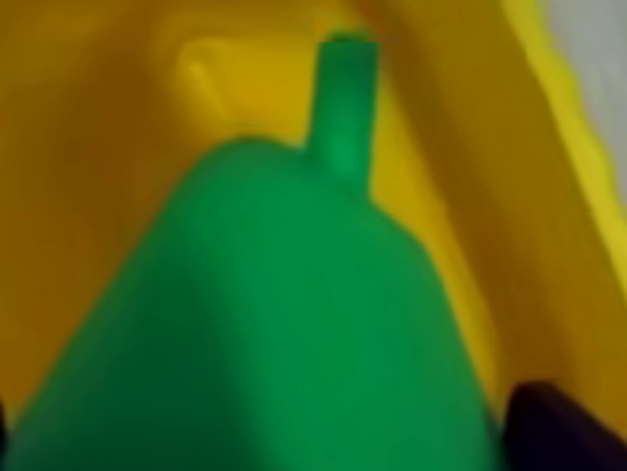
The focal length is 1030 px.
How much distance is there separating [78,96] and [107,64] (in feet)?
0.046

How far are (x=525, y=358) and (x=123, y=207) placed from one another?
0.141 m

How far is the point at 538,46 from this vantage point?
0.205 metres

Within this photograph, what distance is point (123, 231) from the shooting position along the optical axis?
0.339 metres

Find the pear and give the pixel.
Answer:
(242, 300)

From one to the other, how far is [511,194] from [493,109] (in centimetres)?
3.2

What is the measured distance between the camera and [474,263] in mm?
326

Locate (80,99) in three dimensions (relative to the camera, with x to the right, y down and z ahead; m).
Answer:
(-0.076, -0.044, 0.327)

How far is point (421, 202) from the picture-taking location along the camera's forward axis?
329mm

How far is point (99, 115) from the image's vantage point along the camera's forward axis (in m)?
0.331

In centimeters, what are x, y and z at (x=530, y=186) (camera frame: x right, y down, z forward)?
(5.6, -1.2, 25.8)

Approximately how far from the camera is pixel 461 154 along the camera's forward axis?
12.56 inches

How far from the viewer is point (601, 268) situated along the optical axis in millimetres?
221

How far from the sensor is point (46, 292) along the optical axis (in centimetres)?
31.5

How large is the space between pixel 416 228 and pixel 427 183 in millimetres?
15
